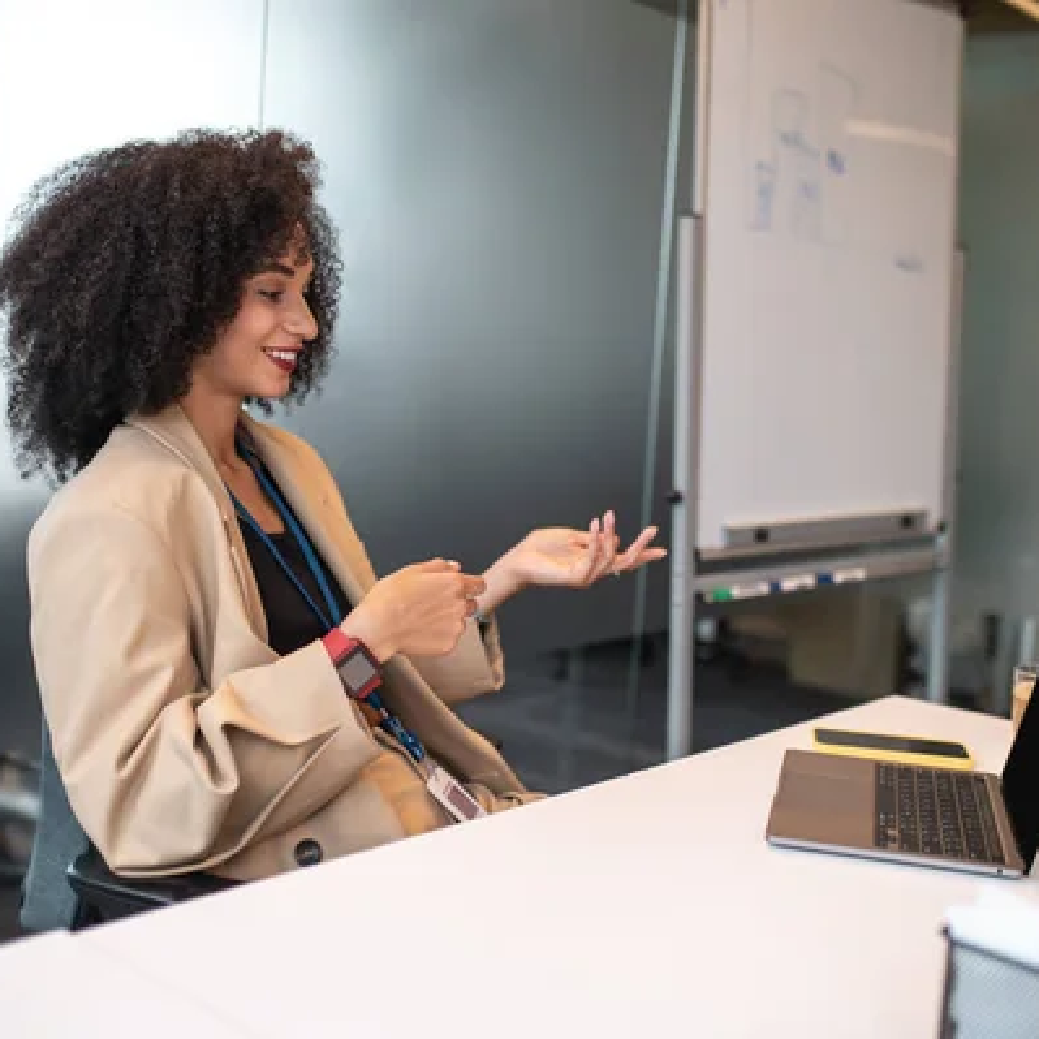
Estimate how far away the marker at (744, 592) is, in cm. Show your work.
Edge pixels: (710, 595), (771, 589)
Real span across the view: about 14.1 cm
Span in pixels = sqrt((771 - 710)^2 + (595 - 589)^2) = 61 px
Focal length: about 1470 px
Distance from the camera = focal length * real span / span in pixels = 1470 * 14.1 / 61 = 339.8 cm
